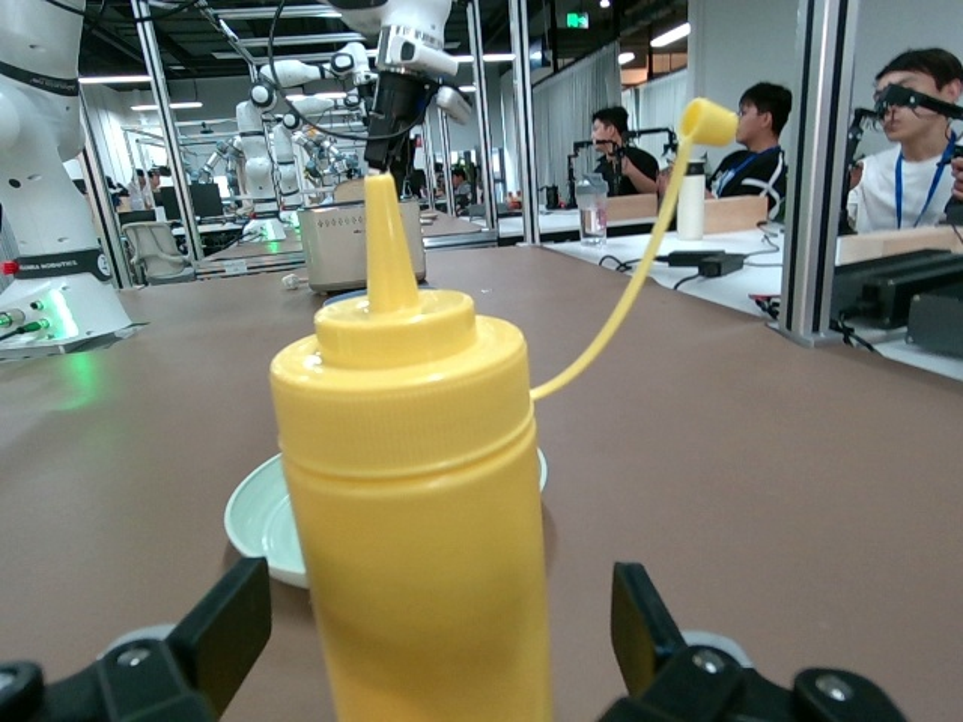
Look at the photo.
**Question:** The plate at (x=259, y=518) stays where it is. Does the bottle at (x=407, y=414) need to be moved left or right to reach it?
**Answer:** left

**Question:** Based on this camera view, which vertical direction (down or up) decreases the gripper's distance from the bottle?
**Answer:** up

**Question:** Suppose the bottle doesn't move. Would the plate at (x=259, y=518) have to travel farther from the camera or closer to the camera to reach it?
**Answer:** closer

